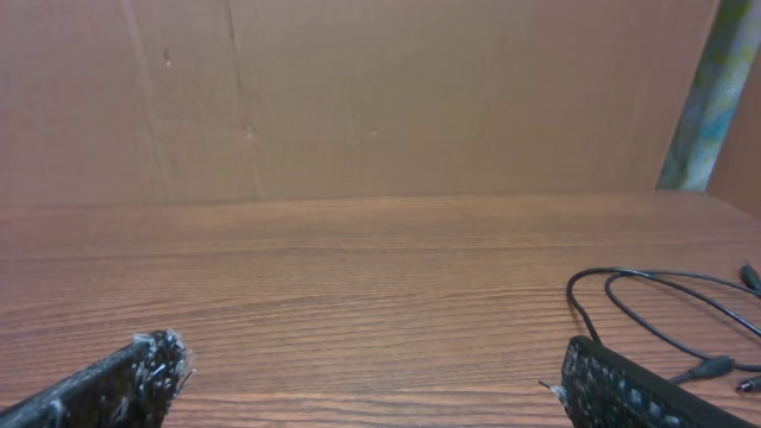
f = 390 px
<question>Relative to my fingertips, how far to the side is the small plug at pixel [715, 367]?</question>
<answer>Relative to the jaws, the side-to-side position of the small plug at pixel [715, 367] is 26.8 cm to the right.</answer>
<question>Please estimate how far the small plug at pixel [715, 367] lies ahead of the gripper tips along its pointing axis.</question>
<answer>The approach-axis offset between the TCP and the small plug at pixel [715, 367] is 15.5 cm.</answer>
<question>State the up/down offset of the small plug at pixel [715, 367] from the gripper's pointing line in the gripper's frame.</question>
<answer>For the arm to point straight at the small plug at pixel [715, 367], its up/down shift in the gripper's own frame is 16.8 cm down.</answer>
